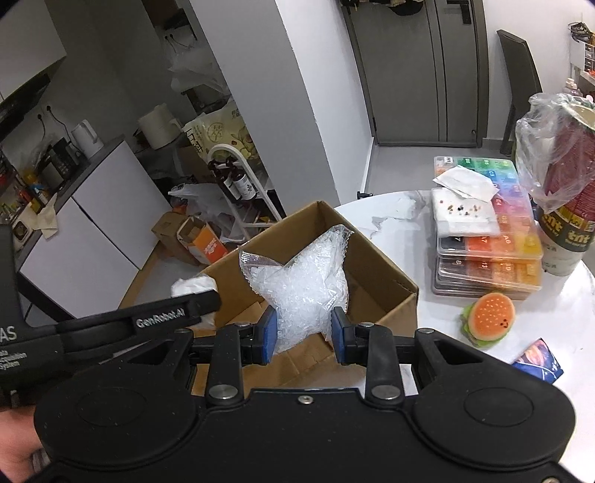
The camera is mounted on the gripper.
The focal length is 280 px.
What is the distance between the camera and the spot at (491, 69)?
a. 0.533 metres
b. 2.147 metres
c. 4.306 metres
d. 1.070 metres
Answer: d
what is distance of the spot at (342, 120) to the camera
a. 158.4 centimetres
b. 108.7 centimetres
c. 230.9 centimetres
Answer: b
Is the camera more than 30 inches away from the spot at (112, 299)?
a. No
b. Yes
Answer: b
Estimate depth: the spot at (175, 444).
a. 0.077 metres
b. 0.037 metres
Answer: b
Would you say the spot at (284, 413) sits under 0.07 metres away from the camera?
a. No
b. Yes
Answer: b
